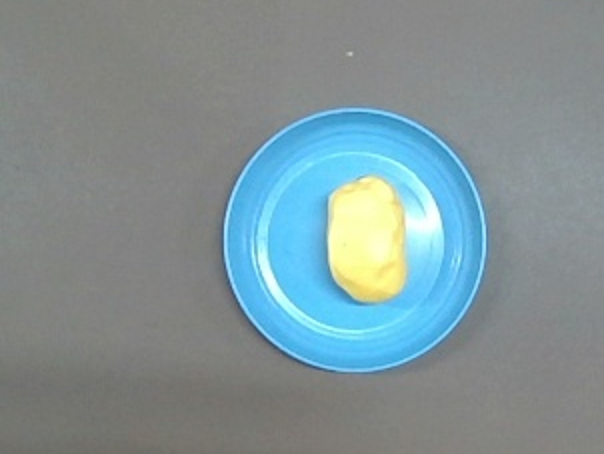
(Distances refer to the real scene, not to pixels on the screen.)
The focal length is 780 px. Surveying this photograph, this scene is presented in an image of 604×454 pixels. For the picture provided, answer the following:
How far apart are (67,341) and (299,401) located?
18.8 centimetres

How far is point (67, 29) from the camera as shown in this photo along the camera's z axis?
638mm

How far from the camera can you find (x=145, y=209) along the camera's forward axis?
2.046 feet

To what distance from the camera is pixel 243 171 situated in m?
0.612

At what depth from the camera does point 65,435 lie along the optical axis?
2.032 ft

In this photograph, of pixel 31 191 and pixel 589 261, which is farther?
pixel 31 191

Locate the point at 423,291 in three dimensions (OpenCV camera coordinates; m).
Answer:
(0.093, 0.049, 0.589)

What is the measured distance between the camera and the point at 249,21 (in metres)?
0.623

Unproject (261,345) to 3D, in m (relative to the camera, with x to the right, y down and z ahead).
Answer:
(-0.031, 0.093, 0.608)

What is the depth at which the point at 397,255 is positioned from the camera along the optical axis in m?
0.553

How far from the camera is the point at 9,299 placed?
0.630 metres

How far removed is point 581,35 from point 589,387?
0.272 metres

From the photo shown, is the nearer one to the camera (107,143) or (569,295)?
(569,295)

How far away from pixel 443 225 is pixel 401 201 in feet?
0.121

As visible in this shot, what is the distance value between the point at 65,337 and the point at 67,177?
12.4 centimetres

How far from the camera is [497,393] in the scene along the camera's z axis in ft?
1.920

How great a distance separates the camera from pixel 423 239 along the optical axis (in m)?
0.592

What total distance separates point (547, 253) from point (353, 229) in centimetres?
15.7

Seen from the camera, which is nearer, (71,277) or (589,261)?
(589,261)

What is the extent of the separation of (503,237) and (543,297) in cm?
5.6

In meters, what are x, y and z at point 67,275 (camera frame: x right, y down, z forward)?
(-0.182, 0.039, 0.627)
